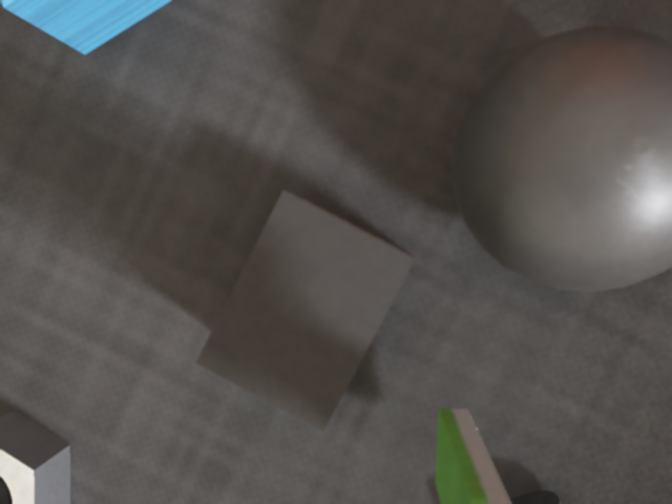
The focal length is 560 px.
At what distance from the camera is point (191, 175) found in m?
0.12

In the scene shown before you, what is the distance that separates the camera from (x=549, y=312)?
0.384 feet

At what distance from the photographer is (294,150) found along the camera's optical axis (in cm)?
11.9

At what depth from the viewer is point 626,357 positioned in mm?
116

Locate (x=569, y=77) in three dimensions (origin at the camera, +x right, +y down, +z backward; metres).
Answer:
(0.032, -0.024, -0.078)

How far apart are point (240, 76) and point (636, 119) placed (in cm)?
7.8

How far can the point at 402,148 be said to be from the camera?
118 mm

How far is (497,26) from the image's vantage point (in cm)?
11.5

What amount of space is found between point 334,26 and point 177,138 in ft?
0.13

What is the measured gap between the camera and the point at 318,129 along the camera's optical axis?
119 millimetres

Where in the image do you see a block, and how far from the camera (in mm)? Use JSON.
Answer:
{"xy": [305, 309], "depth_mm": 101}

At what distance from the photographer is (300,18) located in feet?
0.39

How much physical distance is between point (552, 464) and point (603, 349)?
0.03 metres

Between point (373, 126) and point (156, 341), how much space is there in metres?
0.07

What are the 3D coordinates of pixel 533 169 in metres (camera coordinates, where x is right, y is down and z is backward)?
(0.028, -0.011, -0.078)
